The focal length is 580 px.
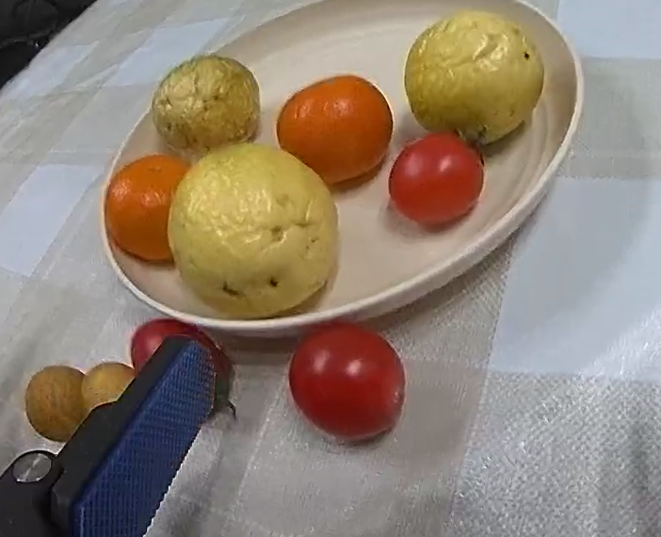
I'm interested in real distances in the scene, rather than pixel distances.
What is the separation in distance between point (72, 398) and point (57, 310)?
0.078 meters

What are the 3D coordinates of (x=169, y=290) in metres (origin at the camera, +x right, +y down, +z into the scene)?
(-0.061, 0.009, 0.213)

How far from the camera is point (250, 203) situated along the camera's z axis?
0.165m

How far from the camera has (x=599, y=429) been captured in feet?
0.457

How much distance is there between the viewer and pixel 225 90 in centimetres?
23.9

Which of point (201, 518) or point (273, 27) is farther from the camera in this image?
point (273, 27)

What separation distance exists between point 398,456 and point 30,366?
17.3 centimetres

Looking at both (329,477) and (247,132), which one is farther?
(247,132)

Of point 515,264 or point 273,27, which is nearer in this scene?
point 515,264

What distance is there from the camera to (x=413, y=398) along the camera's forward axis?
0.547ft

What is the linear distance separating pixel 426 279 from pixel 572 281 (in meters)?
0.051

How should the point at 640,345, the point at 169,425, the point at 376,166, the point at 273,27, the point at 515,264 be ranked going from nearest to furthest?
the point at 169,425, the point at 640,345, the point at 515,264, the point at 376,166, the point at 273,27

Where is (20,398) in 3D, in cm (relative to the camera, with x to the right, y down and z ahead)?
(-13.9, 6.0, 22.5)

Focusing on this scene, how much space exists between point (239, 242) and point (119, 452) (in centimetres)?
8.8

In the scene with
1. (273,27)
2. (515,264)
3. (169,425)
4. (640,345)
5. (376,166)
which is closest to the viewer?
(169,425)

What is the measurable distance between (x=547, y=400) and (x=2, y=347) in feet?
0.797

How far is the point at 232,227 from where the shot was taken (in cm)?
16.3

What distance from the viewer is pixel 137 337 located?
0.609 ft

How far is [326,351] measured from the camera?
0.153m

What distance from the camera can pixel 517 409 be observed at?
15.2cm

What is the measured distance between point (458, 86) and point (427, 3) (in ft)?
0.373

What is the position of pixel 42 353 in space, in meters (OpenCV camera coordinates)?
(-0.131, 0.041, 0.236)

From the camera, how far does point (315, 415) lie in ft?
0.501
